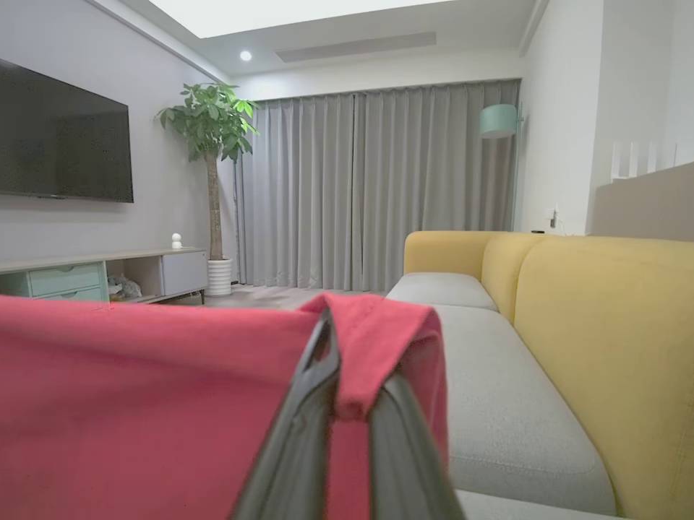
Say the depth of pixel (147, 220). Reply in plain English.
Answer:
About 2.95 metres.
Quick one: pixel (3, 243) or pixel (510, 482), which is farther out from the camera? Reply in plain English.
Answer:
That would be pixel (3, 243).
Measure the straight-line distance from pixel (518, 196) to pixel (510, 482). Reply in plain English.
Answer:
The distance is about 3.17 metres.
What's the z-distance of pixel (518, 196) from the camera? Reply in plain English.
Answer:
That's 3.27 metres.
Is pixel (489, 252) at less than 6 metres from the camera? True or false?
Answer:
true
how far pixel (98, 86) from pixel (50, 195)
Reply in plain English.
Answer:
roughly 0.92 metres
